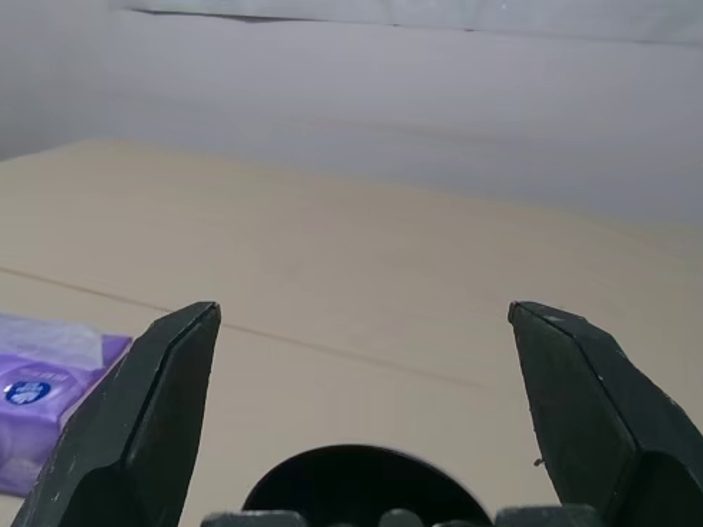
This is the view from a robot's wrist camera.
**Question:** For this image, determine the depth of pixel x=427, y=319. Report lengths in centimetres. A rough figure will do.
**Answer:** around 58 cm

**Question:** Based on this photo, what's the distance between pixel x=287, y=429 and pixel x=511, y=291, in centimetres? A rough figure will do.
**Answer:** around 37 cm

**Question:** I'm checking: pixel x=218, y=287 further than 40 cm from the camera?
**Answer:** yep

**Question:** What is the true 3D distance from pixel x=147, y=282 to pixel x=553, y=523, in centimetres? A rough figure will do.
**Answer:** around 58 cm

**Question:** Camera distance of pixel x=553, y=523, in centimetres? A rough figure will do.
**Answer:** around 6 cm

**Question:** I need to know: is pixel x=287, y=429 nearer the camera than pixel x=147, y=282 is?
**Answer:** yep

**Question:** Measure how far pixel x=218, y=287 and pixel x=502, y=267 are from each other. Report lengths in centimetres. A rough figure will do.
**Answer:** around 37 cm

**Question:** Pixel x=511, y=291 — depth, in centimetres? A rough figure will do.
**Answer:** around 67 cm

